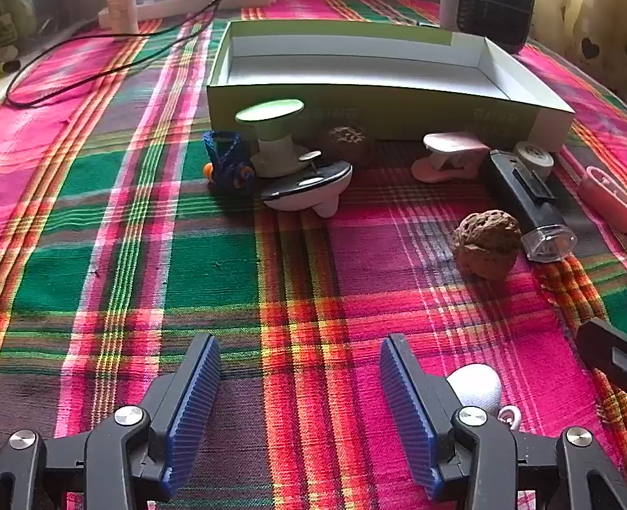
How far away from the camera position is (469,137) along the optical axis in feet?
0.620

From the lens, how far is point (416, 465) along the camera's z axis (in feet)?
0.254

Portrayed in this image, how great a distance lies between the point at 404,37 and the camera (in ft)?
0.958

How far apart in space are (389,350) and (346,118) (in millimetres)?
137

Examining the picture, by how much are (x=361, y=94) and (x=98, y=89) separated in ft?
0.752

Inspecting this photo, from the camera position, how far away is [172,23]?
0.397 m

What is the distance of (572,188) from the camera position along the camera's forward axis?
0.666 feet

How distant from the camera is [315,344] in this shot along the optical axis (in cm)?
13.0

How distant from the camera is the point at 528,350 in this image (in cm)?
12.9

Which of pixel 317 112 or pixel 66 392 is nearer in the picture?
pixel 66 392

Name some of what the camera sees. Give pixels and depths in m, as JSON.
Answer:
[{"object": "pink clip", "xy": [451, 151], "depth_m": 0.172}, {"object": "black-and-white toy", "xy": [307, 191], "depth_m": 0.145}, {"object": "walnut", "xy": [488, 243], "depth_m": 0.136}, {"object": "white mushroom-shaped knob", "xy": [478, 385], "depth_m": 0.097}, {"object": "pink case", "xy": [610, 197], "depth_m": 0.177}, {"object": "long open green-and-white box", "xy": [386, 75], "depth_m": 0.279}]

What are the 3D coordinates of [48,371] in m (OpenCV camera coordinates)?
(-0.099, 0.045, 0.112)

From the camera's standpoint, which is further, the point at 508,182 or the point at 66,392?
the point at 508,182

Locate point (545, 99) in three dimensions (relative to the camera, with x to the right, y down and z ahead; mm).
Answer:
(176, -116, 229)

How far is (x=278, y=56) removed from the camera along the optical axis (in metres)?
0.296

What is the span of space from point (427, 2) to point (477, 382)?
0.714 metres

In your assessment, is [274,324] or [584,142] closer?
[274,324]

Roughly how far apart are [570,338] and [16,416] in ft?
0.733
